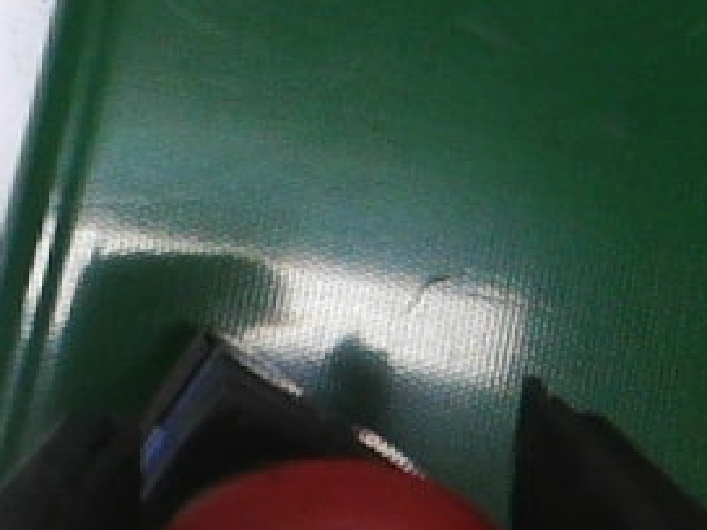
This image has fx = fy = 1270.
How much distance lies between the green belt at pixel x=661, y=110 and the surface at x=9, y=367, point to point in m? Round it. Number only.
0.10

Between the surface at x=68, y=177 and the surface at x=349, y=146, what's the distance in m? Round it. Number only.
0.04

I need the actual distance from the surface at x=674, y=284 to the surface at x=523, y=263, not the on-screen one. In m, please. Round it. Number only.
0.02

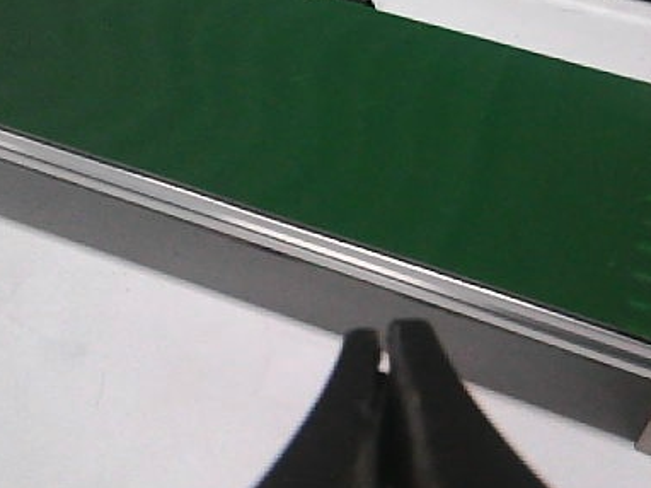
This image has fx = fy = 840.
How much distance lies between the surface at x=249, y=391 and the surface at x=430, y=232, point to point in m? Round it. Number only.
0.11

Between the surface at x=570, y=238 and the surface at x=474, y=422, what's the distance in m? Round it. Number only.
0.27

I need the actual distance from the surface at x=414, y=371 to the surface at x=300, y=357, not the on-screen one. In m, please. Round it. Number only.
0.29

